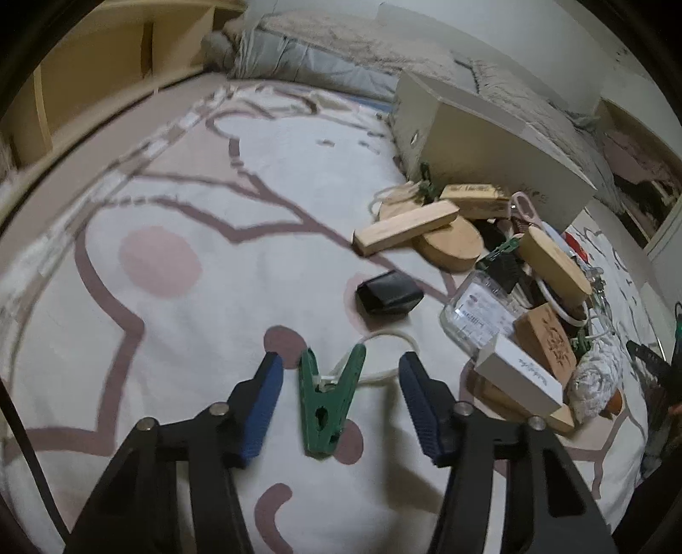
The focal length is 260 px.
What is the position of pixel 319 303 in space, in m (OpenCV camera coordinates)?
(-0.011, 0.006, 0.151)

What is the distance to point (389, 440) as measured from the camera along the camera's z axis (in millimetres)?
109

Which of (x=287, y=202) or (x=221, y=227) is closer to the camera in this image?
(x=221, y=227)

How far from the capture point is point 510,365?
0.383 ft

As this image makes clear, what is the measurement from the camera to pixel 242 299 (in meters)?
0.137

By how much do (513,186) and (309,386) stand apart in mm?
340

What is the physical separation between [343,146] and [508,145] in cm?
20.9

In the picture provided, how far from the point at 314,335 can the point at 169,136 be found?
0.886 ft

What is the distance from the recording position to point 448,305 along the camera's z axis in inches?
6.60

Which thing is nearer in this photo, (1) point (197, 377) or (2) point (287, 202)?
(1) point (197, 377)

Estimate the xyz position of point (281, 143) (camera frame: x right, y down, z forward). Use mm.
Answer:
(-67, -175, 269)

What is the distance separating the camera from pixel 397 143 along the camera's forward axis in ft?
1.132

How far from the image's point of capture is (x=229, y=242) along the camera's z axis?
15.6 cm

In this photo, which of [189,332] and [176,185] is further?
[176,185]

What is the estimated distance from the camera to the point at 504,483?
0.314ft

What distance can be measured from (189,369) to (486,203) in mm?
270

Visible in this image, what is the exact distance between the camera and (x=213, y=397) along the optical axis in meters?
0.102

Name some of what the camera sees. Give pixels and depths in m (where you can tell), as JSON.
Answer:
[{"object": "white cord", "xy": [384, 341]}, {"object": "white box", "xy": [518, 375], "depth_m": 0.115}, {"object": "small black box", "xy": [388, 294], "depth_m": 0.143}, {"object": "beige shoe box", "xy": [490, 145], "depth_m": 0.227}, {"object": "green clothes peg", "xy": [330, 405], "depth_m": 0.107}, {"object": "clear jar", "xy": [478, 307]}]
